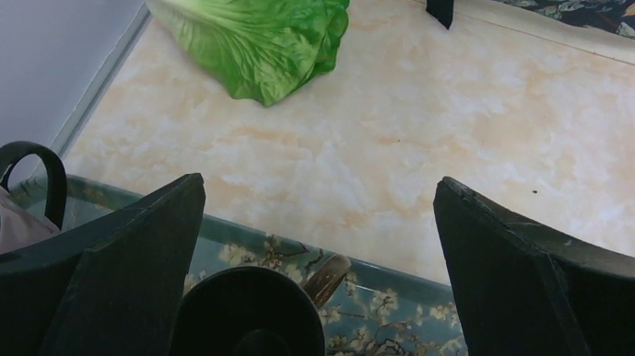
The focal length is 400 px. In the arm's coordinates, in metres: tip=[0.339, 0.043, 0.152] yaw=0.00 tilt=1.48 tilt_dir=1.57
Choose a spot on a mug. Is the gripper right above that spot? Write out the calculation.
Mug: pixel (247, 309)
Spot straight below the gripper: (313, 278)
Offset right in the image ≈ -0.034 m
Offset up in the image ≈ -0.026 m
Image right, in the arm's axes = (cos(yaw), sin(yaw)) = (cos(0.00), sin(0.00)) = (1.000, 0.000)
Image up, in the arm's axes = (-sin(yaw), cos(yaw)) = (0.000, 1.000)
Move = offset right × image right + offset up × image up = -0.034 × (1.000, 0.000) + (-0.026) × (0.000, 1.000) = (-0.034, -0.026) m
New position = tip + move = (0.339, 0.043) + (-0.034, -0.026) = (0.305, 0.017) m
Length of the move = √((-0.034)² + (-0.026)²) = 0.043 m
Lined up (within 0.02 m)? 0.043 ≥ 0.02, so no
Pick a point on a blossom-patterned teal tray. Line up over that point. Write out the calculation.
Blossom-patterned teal tray: pixel (388, 315)
Spot straight below the gripper: (313, 278)
Offset right in the image ≈ 0.046 m
Offset up in the image ≈ -0.020 m
Image right, in the arm's axes = (cos(yaw), sin(yaw)) = (cos(0.00), sin(0.00)) = (1.000, 0.000)
Image up, in the arm's axes = (-sin(yaw), cos(yaw)) = (0.000, 1.000)
Move = offset right × image right + offset up × image up = 0.046 × (1.000, 0.000) + (-0.020) × (0.000, 1.000) = (0.046, -0.020) m
New position = tip + move = (0.339, 0.043) + (0.046, -0.020) = (0.385, 0.023) m
Length of the move = √(0.046² + (-0.020)²) = 0.050 m
Lined up already (within 0.02 m)? 0.050 ≥ 0.02, so no
